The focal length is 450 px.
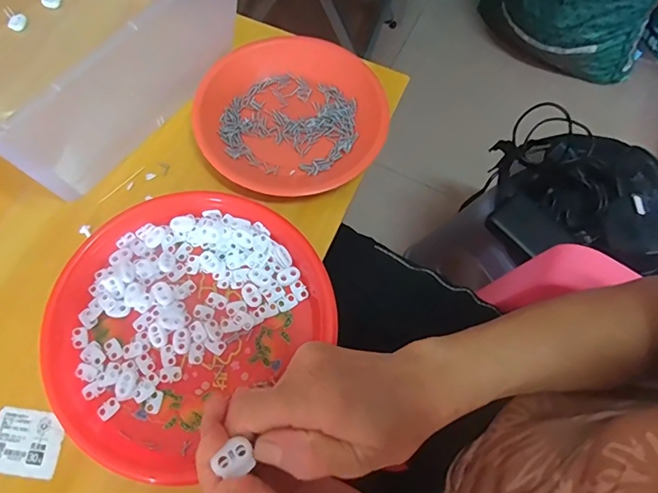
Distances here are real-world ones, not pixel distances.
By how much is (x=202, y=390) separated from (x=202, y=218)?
157 millimetres

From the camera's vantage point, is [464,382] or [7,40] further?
[7,40]

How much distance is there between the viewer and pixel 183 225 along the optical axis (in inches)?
16.16

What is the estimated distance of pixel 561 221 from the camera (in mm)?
671

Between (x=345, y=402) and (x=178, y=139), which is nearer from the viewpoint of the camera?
(x=345, y=402)

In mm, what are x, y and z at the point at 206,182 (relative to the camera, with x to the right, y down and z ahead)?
(-124, -65, 445)

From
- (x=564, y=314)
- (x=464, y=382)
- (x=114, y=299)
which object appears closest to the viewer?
(x=464, y=382)

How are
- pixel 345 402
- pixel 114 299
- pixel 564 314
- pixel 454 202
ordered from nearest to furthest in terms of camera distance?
pixel 345 402 < pixel 564 314 < pixel 114 299 < pixel 454 202

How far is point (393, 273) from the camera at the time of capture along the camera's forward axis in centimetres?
50.7

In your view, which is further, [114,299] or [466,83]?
[466,83]

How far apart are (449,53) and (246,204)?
94.7cm

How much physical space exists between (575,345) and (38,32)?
24.17 inches

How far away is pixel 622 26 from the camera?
3.349 ft

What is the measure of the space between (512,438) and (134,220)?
36.6 cm

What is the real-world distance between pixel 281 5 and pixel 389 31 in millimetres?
285

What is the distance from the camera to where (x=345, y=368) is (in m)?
0.253

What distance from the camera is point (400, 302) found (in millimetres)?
498

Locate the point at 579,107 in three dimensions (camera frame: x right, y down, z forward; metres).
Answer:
(0.625, -0.351, 1.201)

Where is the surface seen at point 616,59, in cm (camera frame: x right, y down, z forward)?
(65.9, -43.2, 111.2)

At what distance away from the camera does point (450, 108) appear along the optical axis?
3.802ft

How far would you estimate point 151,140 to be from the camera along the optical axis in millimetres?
453

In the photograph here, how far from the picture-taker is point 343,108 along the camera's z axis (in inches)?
19.23

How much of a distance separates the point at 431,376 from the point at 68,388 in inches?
11.27
